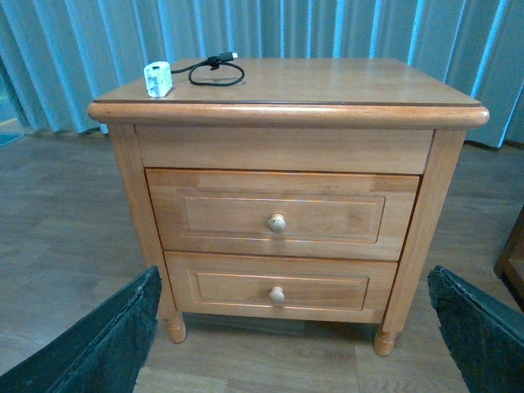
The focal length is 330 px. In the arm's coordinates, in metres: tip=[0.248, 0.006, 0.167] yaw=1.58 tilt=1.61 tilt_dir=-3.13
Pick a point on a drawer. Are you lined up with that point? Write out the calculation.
Drawer: pixel (337, 216)
Spot straight below the gripper: below the picture
Gap right in the picture ≈ 0.094 m
Gap up in the picture ≈ 0.323 m
Picture right, in the arm's axes = (cos(yaw), sin(yaw)) = (cos(1.58), sin(1.58)) = (-0.009, 1.000)
Picture up, in the arm's axes = (-sin(yaw), cos(yaw)) = (-1.000, -0.009)
Move = gap right × picture right + gap up × picture up = 0.094 × (-0.009, 1.000) + 0.323 × (-1.000, -0.009) = (-0.324, 0.091) m
New position = tip + move = (0.248, 0.006) + (-0.324, 0.091) = (-0.076, 0.097) m
Length of the move = √((-0.324)² + 0.091²) = 0.337 m
Lined up (within 0.02 m)? 0.337 ≥ 0.02, so no
